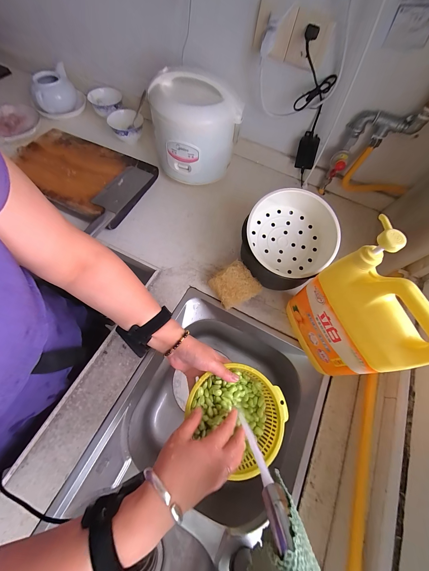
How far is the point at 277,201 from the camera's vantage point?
515 millimetres

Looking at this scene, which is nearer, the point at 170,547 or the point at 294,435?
the point at 294,435

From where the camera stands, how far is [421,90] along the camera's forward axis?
0.472 m

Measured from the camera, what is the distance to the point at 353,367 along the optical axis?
0.362 metres

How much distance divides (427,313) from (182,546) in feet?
2.395

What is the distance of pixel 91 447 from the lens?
402 mm

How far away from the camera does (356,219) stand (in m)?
0.726

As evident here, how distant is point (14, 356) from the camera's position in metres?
0.219

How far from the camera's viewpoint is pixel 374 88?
1.700 ft

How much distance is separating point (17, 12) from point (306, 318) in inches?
52.54

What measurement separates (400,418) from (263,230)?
0.439 m

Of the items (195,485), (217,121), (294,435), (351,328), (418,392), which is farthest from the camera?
(217,121)

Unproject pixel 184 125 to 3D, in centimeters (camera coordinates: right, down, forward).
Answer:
(-6.8, -36.8, 50.4)

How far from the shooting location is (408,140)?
20.77 inches

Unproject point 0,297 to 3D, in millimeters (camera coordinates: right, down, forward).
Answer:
(-192, 11, 197)

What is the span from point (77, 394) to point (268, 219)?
554 mm

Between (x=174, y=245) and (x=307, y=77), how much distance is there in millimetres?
512

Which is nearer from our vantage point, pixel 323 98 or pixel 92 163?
pixel 323 98

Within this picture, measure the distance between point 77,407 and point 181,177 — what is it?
2.003ft

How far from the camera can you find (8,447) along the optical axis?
1.348ft

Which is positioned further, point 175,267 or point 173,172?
point 173,172

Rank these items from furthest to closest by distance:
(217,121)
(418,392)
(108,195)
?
(108,195), (217,121), (418,392)

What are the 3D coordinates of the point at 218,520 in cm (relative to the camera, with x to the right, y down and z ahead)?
(0.7, 43.0, 39.9)
